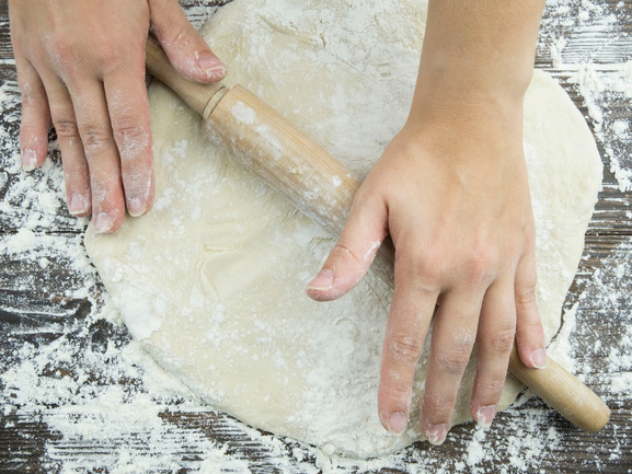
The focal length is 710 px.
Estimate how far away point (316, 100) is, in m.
0.43
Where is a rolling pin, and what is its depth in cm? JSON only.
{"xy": [334, 200], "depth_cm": 38.6}
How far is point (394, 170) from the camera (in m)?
0.38
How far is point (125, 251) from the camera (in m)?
0.43
